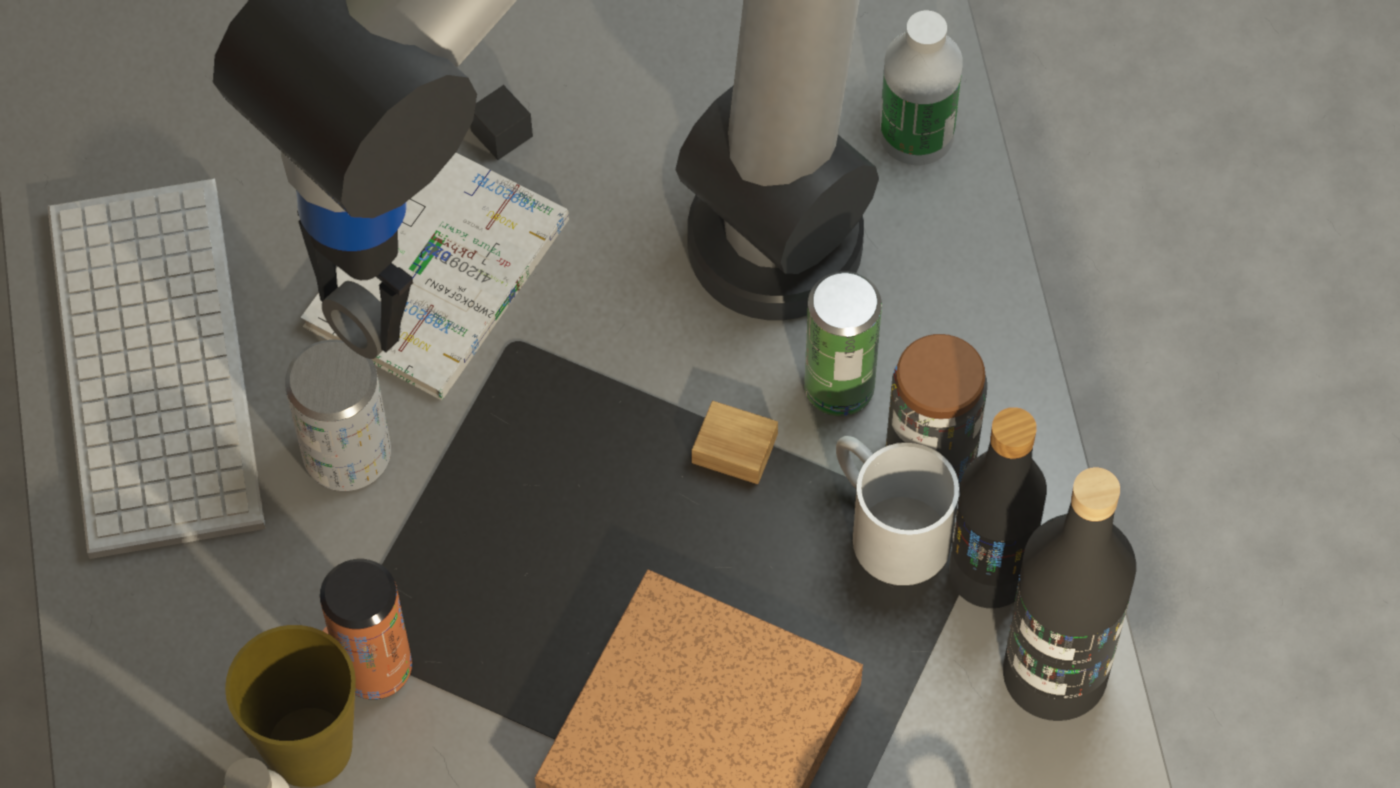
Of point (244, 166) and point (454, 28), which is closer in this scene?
point (454, 28)

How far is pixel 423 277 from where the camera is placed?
2.554 metres

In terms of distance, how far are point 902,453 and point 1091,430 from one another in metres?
0.828

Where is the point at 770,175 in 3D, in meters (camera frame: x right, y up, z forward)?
(0.051, 0.158, 2.423)

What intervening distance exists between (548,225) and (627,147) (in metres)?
0.101

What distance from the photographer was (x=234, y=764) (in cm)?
223.5

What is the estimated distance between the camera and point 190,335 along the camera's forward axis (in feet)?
8.299

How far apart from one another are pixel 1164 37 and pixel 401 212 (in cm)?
157.5

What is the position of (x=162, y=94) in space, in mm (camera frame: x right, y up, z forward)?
(-425, 237, 2650)

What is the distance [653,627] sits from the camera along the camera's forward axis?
239.0cm

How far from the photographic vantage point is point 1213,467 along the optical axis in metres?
3.188

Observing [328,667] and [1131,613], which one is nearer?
[328,667]

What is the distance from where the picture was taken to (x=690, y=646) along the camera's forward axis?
7.819 ft

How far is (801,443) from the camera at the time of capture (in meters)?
2.503

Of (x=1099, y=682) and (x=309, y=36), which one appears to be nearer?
(x=309, y=36)

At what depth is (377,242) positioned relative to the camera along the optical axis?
78.88 inches

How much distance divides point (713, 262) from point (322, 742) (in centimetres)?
49.7
